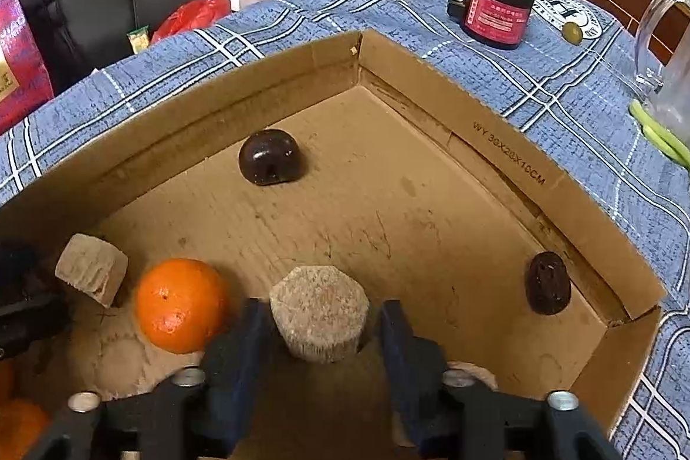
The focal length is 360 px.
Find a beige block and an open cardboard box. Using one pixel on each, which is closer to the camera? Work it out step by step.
Beige block: pixel (320, 315), depth: about 10.8 cm
Open cardboard box: pixel (501, 139), depth: about 14.2 cm
Compare the depths: 10.8 < 14.2
Answer: beige block
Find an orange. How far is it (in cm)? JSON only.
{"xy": [182, 304], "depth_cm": 10.5}
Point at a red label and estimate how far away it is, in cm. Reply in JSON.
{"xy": [496, 13], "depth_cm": 22.1}
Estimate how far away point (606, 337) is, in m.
0.118
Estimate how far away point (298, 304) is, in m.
0.109
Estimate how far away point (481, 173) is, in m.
0.161
